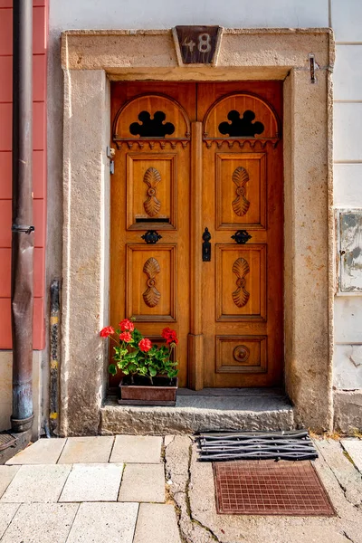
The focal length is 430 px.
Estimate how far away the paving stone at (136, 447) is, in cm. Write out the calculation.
Edges: (112, 449), (161, 450)
Real size ≈ 36.2 cm
Apparent size = √((161 - 112)² + (450 - 449)²) = 49 px
Distance from the camera = focal length · real size / apparent size = 430 · 36.2 / 49 = 317.7 cm
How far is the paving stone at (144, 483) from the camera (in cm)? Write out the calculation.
Edges: (120, 484), (164, 484)
Real size ≈ 28.3 cm
Apparent size = 164 - 120 = 44 px
Distance from the camera = focal length · real size / apparent size = 430 · 28.3 / 44 = 276.6 cm
